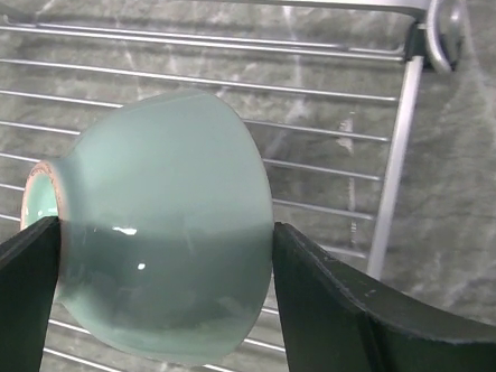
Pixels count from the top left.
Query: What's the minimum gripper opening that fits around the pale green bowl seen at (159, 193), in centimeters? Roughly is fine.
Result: approx. 7 cm
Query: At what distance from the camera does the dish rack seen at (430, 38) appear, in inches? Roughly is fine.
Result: approx. 7 in
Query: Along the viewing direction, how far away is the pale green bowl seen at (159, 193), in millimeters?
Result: approx. 135 mm
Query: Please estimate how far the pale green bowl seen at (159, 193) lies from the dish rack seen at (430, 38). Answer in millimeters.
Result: approx. 135 mm
